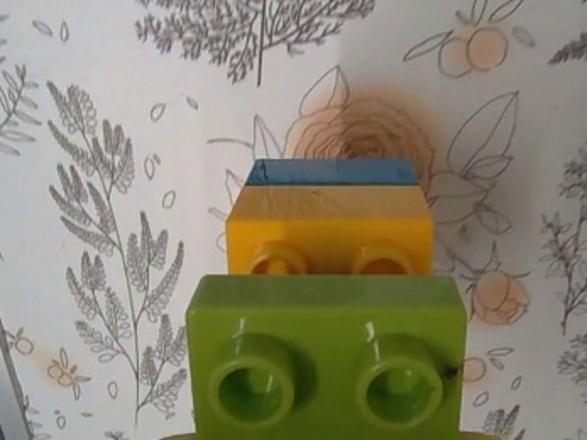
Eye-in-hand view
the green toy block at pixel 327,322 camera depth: 0.078 m
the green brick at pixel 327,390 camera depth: 0.080 m
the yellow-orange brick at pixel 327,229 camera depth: 0.104 m
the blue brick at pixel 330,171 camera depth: 0.130 m
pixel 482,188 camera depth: 0.179 m
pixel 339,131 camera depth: 0.175 m
